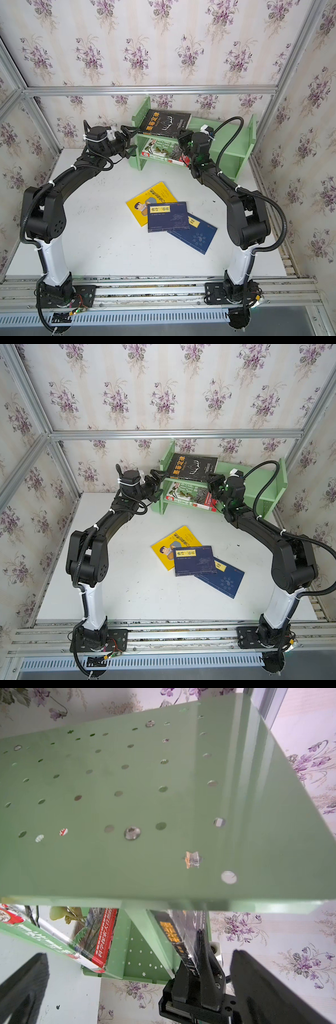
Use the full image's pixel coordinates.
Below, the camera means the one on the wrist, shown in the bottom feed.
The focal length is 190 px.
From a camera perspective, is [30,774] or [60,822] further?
[30,774]

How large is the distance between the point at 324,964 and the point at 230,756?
82.1 cm

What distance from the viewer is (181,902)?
8.1 centimetres

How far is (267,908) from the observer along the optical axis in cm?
8.1

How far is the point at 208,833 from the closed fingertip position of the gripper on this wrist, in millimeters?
69

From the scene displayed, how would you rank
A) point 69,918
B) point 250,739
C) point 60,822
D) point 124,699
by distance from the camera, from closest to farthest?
1. point 60,822
2. point 250,739
3. point 69,918
4. point 124,699

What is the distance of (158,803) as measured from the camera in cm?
11.4

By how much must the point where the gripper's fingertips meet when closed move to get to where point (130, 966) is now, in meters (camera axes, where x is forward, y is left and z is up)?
(0.421, 0.092, -0.237)

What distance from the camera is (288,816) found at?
98mm

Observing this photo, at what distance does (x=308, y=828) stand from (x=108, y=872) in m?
0.09

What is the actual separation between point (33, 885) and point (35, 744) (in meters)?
0.18

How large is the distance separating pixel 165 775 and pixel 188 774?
0.61 inches

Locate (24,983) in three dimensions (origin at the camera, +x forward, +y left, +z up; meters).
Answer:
(0.069, 0.057, -0.048)

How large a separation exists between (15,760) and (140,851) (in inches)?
7.28

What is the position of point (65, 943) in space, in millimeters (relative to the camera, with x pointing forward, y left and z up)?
(205, 119, -95)

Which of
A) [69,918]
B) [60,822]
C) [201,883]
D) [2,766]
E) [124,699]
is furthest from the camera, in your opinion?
[124,699]

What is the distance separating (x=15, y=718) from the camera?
0.23m

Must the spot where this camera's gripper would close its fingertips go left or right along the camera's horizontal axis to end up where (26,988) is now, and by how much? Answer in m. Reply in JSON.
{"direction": "left", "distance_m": 0.044}

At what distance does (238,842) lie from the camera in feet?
0.30

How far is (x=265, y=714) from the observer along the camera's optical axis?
19.3 centimetres

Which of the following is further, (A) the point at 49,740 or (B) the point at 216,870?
(A) the point at 49,740

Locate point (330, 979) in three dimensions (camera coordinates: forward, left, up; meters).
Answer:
(0.681, -0.504, -0.364)

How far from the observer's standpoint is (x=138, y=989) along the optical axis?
70.0cm

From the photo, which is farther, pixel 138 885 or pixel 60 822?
pixel 60 822

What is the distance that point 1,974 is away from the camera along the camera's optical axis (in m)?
0.27

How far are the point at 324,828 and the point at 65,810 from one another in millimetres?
140

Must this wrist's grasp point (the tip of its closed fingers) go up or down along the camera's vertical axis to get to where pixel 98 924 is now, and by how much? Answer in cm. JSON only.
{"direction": "down", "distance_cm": 5.2}
